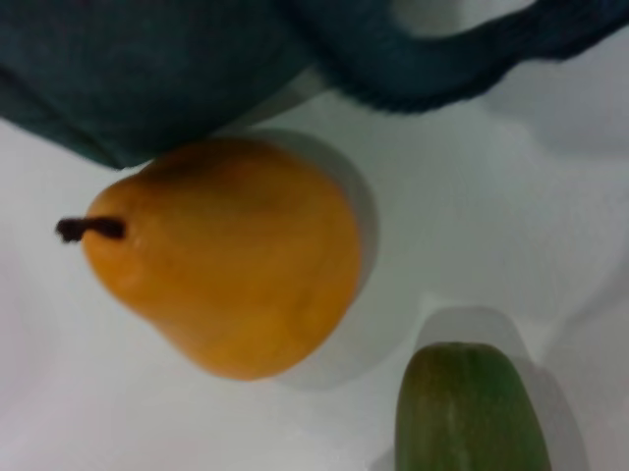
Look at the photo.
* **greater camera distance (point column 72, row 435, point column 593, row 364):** point column 72, row 435
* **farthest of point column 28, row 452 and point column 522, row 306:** point column 28, row 452
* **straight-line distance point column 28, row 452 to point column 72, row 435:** 19 mm
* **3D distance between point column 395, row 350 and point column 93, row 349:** 111 mm
